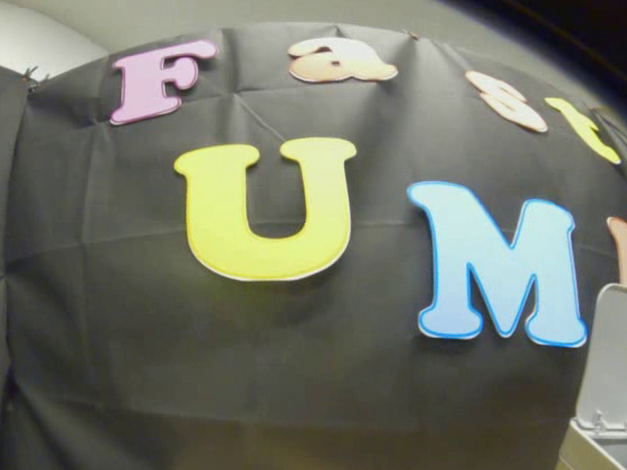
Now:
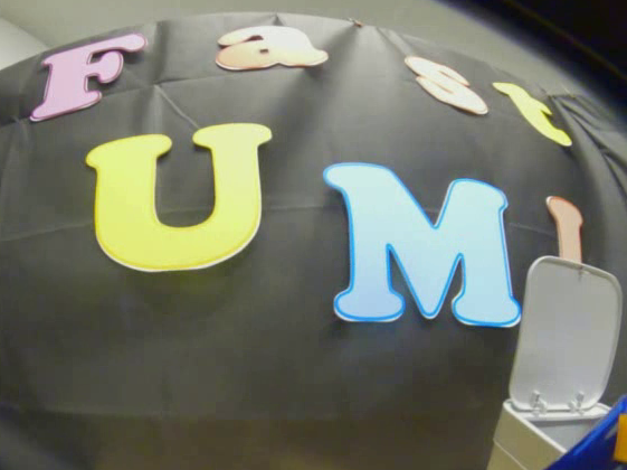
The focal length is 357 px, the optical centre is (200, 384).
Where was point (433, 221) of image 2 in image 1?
[509, 241]
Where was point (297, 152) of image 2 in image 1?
[378, 168]
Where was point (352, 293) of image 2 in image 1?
[435, 310]
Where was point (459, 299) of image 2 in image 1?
[533, 319]
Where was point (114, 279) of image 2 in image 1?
[204, 285]
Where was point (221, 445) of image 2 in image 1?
[302, 452]
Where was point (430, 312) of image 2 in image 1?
[506, 331]
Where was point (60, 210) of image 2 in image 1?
[149, 216]
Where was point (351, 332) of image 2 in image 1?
[432, 348]
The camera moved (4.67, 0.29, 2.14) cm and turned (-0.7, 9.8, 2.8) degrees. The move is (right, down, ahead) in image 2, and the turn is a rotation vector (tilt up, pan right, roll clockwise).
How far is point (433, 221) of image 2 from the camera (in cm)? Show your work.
In image 1: (509, 241)
Lens distortion: too large to triangulate
Depth by eye ≈ 46.6 cm
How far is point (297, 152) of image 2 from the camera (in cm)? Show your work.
In image 1: (378, 168)
Lens distortion: too large to triangulate
Depth by eye ≈ 48.4 cm
